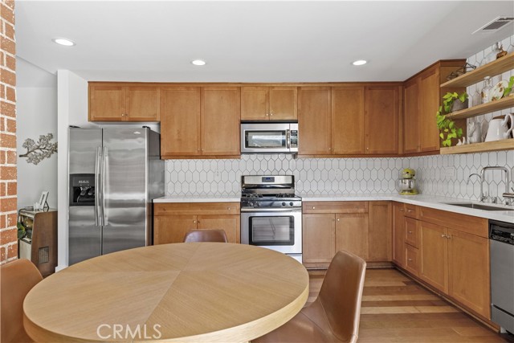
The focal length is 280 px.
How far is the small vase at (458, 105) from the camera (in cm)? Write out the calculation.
Edges: (452, 106), (468, 102)
True size ≈ 16.9 cm
Apparent size = sqrt((468 - 452)^2 + (106 - 102)^2) = 16 px
Depth = focal length * true size / apparent size = 280 * 16.9 / 16 = 295.8 cm
